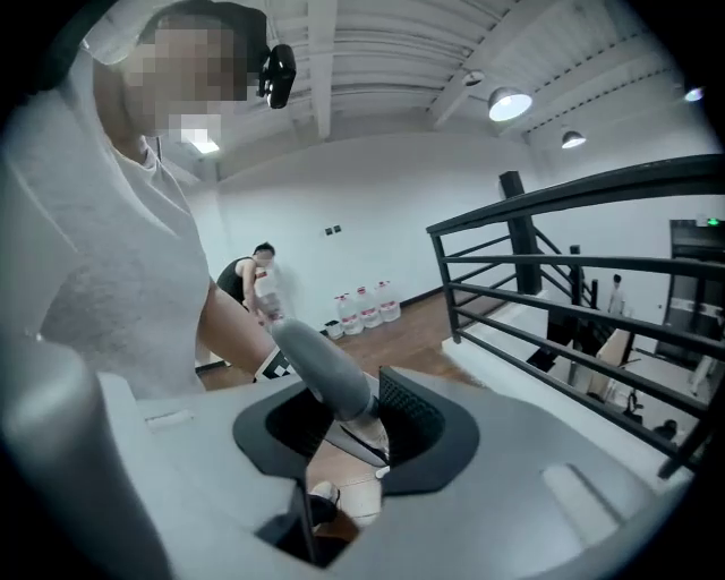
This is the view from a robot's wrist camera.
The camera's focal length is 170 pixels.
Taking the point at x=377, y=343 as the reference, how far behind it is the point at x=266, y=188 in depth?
0.29 meters.
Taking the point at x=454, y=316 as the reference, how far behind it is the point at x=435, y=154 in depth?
1.22 meters.
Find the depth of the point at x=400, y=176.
2.35 meters.
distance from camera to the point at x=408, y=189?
2.39 meters.
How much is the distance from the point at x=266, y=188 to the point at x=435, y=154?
2.75 meters.
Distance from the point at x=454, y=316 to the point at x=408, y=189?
2.08 meters.
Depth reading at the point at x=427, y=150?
2.34 meters.
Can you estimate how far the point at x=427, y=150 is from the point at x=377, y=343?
3.08 meters.
